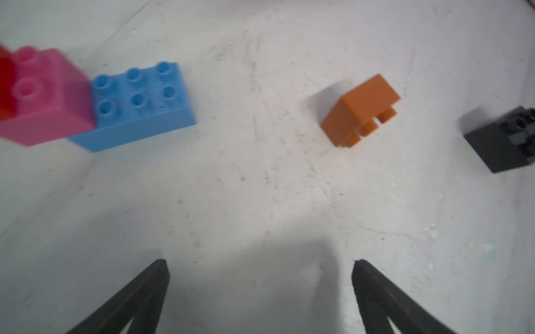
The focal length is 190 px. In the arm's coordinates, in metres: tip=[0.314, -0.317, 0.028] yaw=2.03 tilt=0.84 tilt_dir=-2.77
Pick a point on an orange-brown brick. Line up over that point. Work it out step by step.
Orange-brown brick: at (366, 103)
Spot straight below the gripper: (261, 268)
Error right in the picture ≈ 0.056 m
Error up in the picture ≈ 0.079 m
Picture right, in the arm's axes = (cos(yaw), sin(yaw)) = (cos(2.03), sin(2.03)) = (-0.443, 0.896)
Picture up, in the arm's axes = (-sin(yaw), cos(yaw)) = (-0.896, -0.443)
Move = error right · picture right + error up · picture up = 0.056 · (-0.443, 0.896) + 0.079 · (-0.896, -0.443) = (-0.096, 0.015) m
Target = tip + move = (0.314, -0.317) + (-0.096, 0.015) = (0.218, -0.302) m
Length of the move = √((-0.096)² + 0.015²) = 0.097 m
Lined up already (within 0.02 m)? 0.097 ≥ 0.02, so no
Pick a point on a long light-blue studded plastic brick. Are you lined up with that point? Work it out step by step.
Long light-blue studded plastic brick: at (142, 107)
Spot straight below the gripper: (261, 268)
Error right in the picture ≈ -0.065 m
Error up in the picture ≈ 0.076 m
Picture right, in the arm's axes = (cos(yaw), sin(yaw)) = (cos(2.03), sin(2.03)) = (-0.443, 0.896)
Picture up, in the arm's axes = (-sin(yaw), cos(yaw)) = (-0.896, -0.443)
Move = error right · picture right + error up · picture up = -0.065 · (-0.443, 0.896) + 0.076 · (-0.896, -0.443) = (-0.039, -0.092) m
Target = tip + move = (0.314, -0.317) + (-0.039, -0.092) = (0.275, -0.409) m
Length of the move = √((-0.039)² + (-0.092)²) = 0.100 m
Lined up (within 0.02 m)? 0.100 ≥ 0.02, so no
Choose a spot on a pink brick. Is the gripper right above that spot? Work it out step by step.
Pink brick: at (51, 92)
Spot straight below the gripper: (261, 268)
Error right in the picture ≈ -0.093 m
Error up in the picture ≈ 0.068 m
Picture right, in the arm's axes = (cos(yaw), sin(yaw)) = (cos(2.03), sin(2.03)) = (-0.443, 0.896)
Picture up, in the arm's axes = (-sin(yaw), cos(yaw)) = (-0.896, -0.443)
Move = error right · picture right + error up · picture up = -0.093 · (-0.443, 0.896) + 0.068 · (-0.896, -0.443) = (-0.020, -0.113) m
Target = tip + move = (0.314, -0.317) + (-0.020, -0.113) = (0.294, -0.430) m
Length of the move = √((-0.020)² + (-0.113)²) = 0.115 m
Lined up (within 0.02 m)? 0.115 ≥ 0.02, so no
